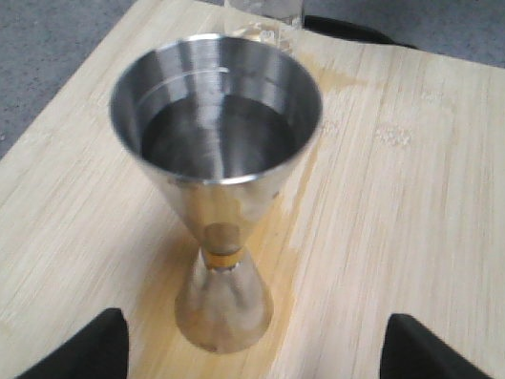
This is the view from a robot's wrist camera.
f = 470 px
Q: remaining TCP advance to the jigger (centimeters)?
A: 2.4 centimetres
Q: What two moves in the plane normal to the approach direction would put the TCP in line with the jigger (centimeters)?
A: left by 1.1 centimetres, up by 5.3 centimetres
